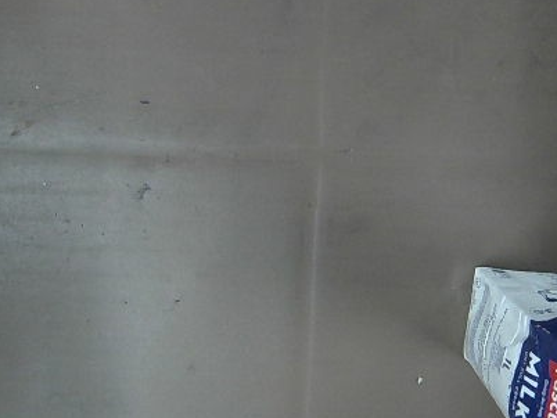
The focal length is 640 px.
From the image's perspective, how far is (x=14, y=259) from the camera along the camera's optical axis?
459 millimetres

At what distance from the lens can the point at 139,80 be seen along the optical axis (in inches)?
17.24

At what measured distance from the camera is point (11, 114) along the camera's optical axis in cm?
44.3

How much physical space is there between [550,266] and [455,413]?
0.423ft

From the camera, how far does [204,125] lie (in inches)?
17.40

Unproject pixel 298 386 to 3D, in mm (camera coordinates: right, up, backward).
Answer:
(15, -131, -473)

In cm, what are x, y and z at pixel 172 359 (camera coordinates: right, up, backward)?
(-7.7, -11.0, -47.0)

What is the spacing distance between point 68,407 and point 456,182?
1.072 ft

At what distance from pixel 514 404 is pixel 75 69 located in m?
0.346

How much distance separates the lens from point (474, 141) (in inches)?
17.41

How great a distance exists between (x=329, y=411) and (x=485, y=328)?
0.445 feet

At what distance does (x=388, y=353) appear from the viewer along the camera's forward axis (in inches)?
18.42

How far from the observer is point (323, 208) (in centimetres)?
45.1

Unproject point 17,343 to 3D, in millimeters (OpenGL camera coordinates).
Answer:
(-190, -99, -470)

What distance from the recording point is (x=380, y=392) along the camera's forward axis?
47.3 cm

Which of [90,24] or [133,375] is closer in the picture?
[90,24]

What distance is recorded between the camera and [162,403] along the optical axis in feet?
1.561

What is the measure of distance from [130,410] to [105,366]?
0.039 m

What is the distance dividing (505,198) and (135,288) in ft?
0.882

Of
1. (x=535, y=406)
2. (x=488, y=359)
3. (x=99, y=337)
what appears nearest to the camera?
(x=535, y=406)

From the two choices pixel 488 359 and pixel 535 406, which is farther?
pixel 488 359

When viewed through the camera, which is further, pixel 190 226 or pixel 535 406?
pixel 190 226

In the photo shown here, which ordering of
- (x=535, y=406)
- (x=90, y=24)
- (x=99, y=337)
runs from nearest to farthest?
(x=535, y=406)
(x=90, y=24)
(x=99, y=337)
